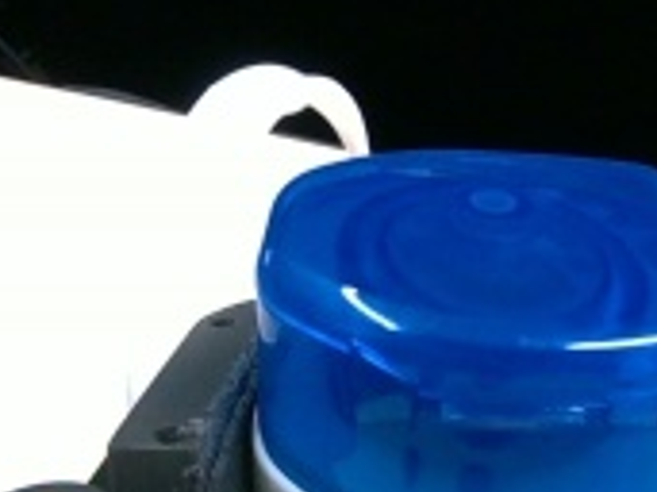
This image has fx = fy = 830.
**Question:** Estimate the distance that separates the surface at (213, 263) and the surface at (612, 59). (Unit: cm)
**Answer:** 73.1

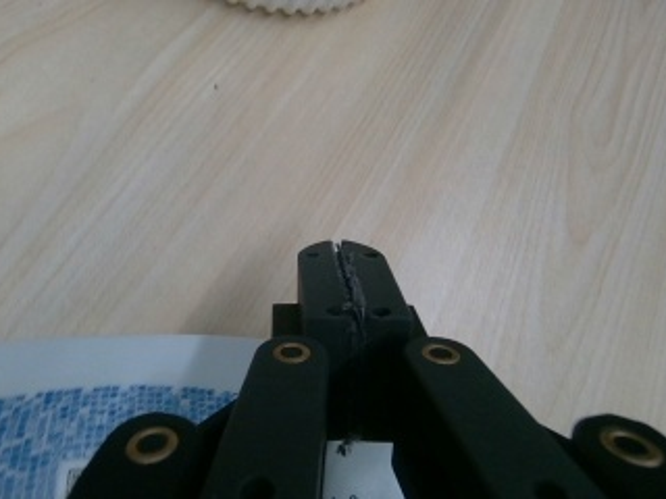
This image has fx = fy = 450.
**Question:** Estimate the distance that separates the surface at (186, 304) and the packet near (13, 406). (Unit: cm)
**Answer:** 4.8

